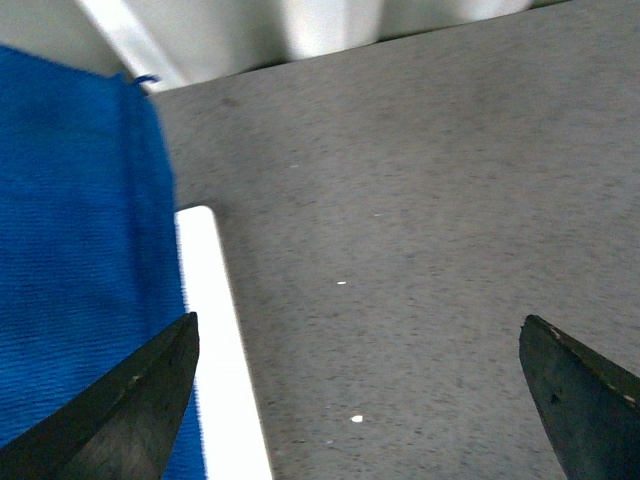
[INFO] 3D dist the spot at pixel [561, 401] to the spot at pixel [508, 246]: 266 millimeters
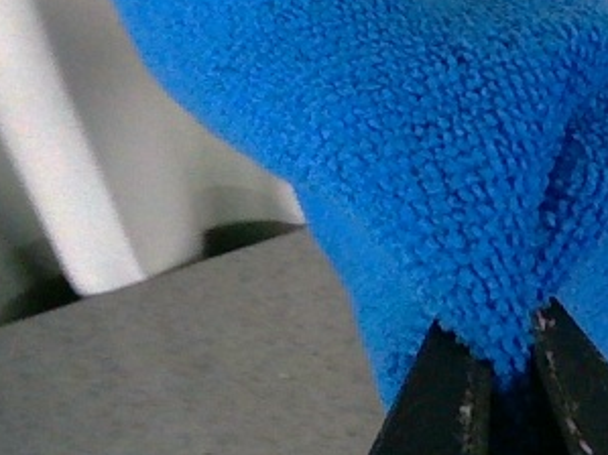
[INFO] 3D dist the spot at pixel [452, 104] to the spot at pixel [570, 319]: 29 millimeters
